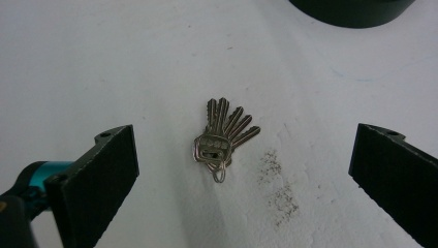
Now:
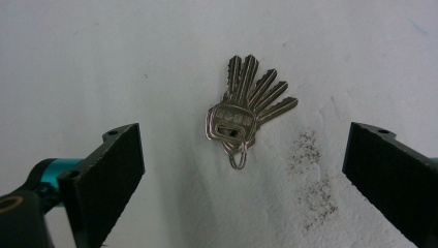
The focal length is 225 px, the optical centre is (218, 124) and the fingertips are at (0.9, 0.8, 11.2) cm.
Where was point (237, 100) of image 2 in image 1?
[215, 131]
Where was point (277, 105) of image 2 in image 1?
[245, 133]
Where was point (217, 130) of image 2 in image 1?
[202, 154]
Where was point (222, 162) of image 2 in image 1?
[208, 179]
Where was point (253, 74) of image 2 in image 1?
[226, 111]
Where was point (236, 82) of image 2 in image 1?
[213, 117]
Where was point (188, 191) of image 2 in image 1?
[182, 205]
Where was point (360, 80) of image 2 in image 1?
[303, 110]
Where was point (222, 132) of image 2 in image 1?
[206, 156]
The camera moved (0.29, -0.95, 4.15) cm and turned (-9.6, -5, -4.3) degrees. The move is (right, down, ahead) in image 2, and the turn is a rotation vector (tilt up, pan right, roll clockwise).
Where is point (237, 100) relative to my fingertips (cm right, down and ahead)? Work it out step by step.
Same point in image 1: (215, 131)
Lens distortion: small
Corrected for the turn = (215, 131) rotated by (9.6, 5, 4.3) degrees = (236, 94)
Parallax in y = 94 − 100 = -6 px, too small to triangulate
Depth ≈ 12.6 cm
Right of the camera = (x − centre x) × depth ÷ focal length = (237 − 218) × 12.6 ÷ 225 = 1.1 cm
Down from the camera = (y − centre y) × depth ÷ focal length = (100 − 124) × 12.6 ÷ 225 = -1.3 cm
From the fingertips = (right, down, depth) − fingertips = (1.1, -1.3, 12.6) − (0.9, 0.8, 11.2) = (0.2, -2.1, 1.4) cm
Between the fingers? no
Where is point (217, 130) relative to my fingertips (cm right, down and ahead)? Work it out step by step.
Same point in image 1: (202, 154)
Lens distortion: small
Corrected for the turn = (202, 154) rotated by (9.6, 5, 4.3) degrees = (221, 116)
Parallax in y = 116 − 130 = -14 px
Pixels from centre = 116 − 124 = -8 px
Depth = (focal length × move down − pixels from centre × move ahead) ÷ parallax = (225 × (-0.95) − (-8) × 4.15) ÷ (-14) = (-213.75 − (-33.2)) ÷ (-14) = -180.55 ÷ (-14) = 12.9 cm
Right of the camera = (x − centre x) × depth ÷ focal length = (217 − 218) × 12.9 ÷ 225 = -0.1 cm
Down from the camera = (y − centre y) × depth ÷ focal length = (130 − 124) × 12.9 ÷ 225 = 0.3 cm
From the fingertips = (right, down, depth) − fingertips = (-0.1, 0.3, 12.9) − (0.9, 0.8, 11.2) = (-1.0, -0.5, 1.7) cm
Between the fingers? no
